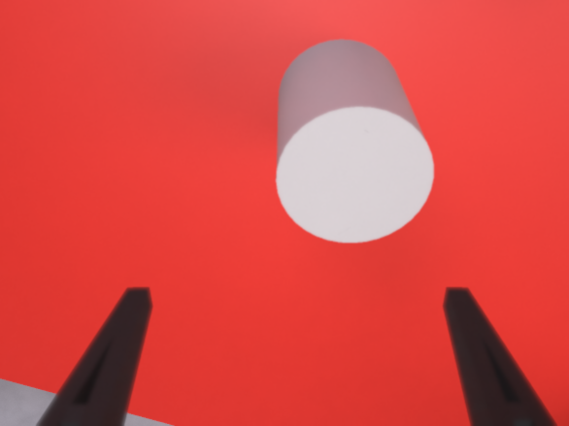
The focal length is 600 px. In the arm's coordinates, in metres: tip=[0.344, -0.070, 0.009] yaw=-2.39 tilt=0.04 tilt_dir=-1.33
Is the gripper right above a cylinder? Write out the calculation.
Cylinder: at (349, 145)
Where the gripper would land: (294, 147)
Offset right in the picture ≈ 0.014 m
Offset up in the picture ≈ 0.000 m
Picture right, in the arm's axes = (cos(yaw), sin(yaw)) = (cos(-2.39), sin(-2.39)) = (-0.731, -0.683)
Picture up, in the arm's axes = (-sin(yaw), cos(yaw)) = (0.683, -0.731)
Move = offset right × picture right + offset up × picture up = 0.014 × (-0.731, -0.683) + 0.000 × (0.683, -0.731) = (-0.010, -0.010) m
Target = tip + move = (0.344, -0.070) + (-0.010, -0.010) = (0.334, -0.080) m
Length of the move = √((-0.010)² + (-0.010)²) = 0.014 m
Lined up (within 0.02 m)? 0.014 < 0.02, so yes
